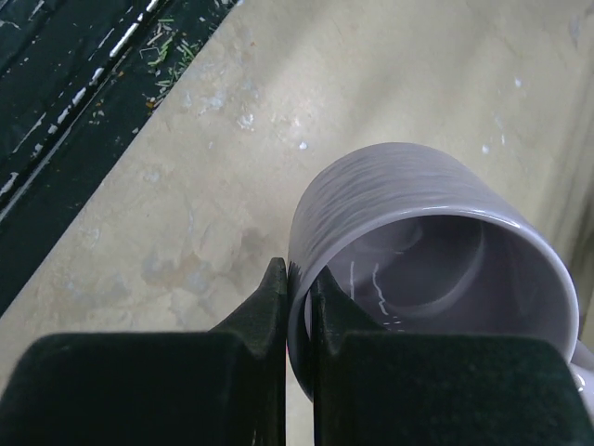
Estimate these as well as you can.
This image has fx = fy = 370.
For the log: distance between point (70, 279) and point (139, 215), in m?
The distance from point (70, 279) to point (139, 215) is 0.060 metres.

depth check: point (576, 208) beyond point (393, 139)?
Yes.

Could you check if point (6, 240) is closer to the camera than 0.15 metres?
No.

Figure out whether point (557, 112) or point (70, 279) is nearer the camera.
Point (70, 279) and point (557, 112) differ in depth, and the closer of them is point (70, 279).

